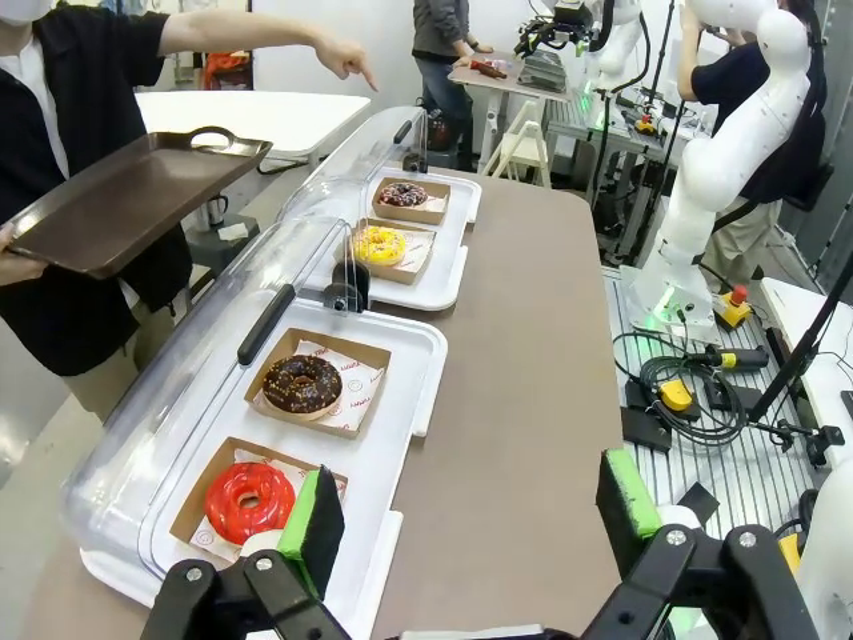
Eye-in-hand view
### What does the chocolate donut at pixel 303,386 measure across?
8.9 centimeters

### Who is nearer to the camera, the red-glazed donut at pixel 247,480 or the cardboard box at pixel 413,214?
the red-glazed donut

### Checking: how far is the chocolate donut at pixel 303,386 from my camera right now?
53.2 centimeters

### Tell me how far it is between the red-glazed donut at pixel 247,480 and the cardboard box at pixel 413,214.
59.8 centimeters

